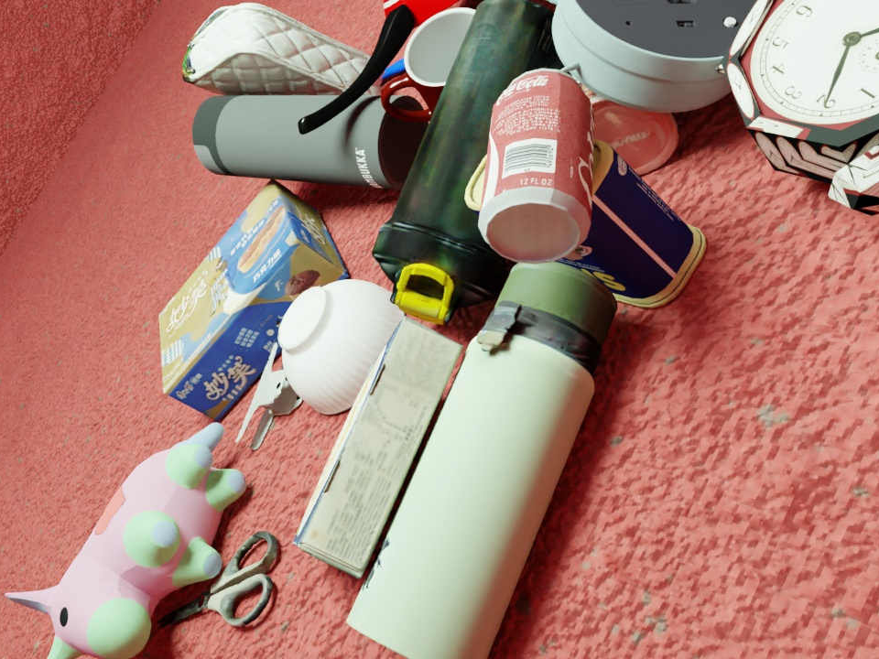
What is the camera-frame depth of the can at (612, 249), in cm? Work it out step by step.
Opposite edges: (485, 157), (687, 283)
True size parallel to the image plane ≈ 14.4 cm
Size in pixels = sqrt((687 - 485)^2 + (283 - 157)^2) = 238 px
Focal length ≈ 840 px
Depth = focal length * true size / size in pixels = 840 * 14.4 / 238 = 50.8 cm
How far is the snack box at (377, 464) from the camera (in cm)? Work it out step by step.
Opposite edges: (429, 328), (328, 564)
True size parallel to the image plane ≈ 16.2 cm
Size in pixels = sqrt((429 - 328)^2 + (564 - 328)^2) = 257 px
Depth = focal length * true size / size in pixels = 840 * 16.2 / 257 = 52.9 cm
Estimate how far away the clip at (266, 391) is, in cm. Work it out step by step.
Opposite edges: (277, 342), (238, 442)
True size parallel to the image plane ≈ 9.5 cm
Size in pixels = sqrt((277 - 238)^2 + (442 - 342)^2) = 107 px
Depth = focal length * true size / size in pixels = 840 * 9.5 / 107 = 74.6 cm
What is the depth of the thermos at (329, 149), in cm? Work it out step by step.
Opposite edges: (192, 126), (419, 146)
True size parallel to the image plane ≈ 22.1 cm
Size in pixels = sqrt((419 - 192)^2 + (146 - 126)^2) = 228 px
Depth = focal length * true size / size in pixels = 840 * 22.1 / 228 = 81.4 cm
